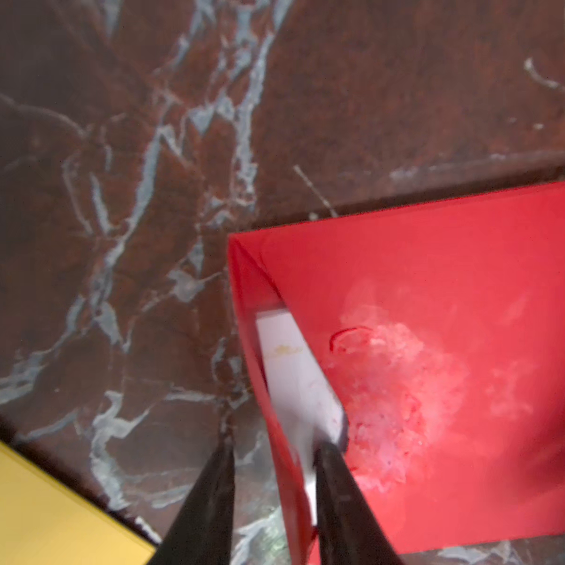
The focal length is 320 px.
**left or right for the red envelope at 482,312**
Pretty sure it's right.

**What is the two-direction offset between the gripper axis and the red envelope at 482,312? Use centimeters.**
Move the gripper 5.4 centimeters right and 4.4 centimeters up.

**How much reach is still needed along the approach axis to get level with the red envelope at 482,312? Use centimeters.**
Around 0.8 centimeters forward.

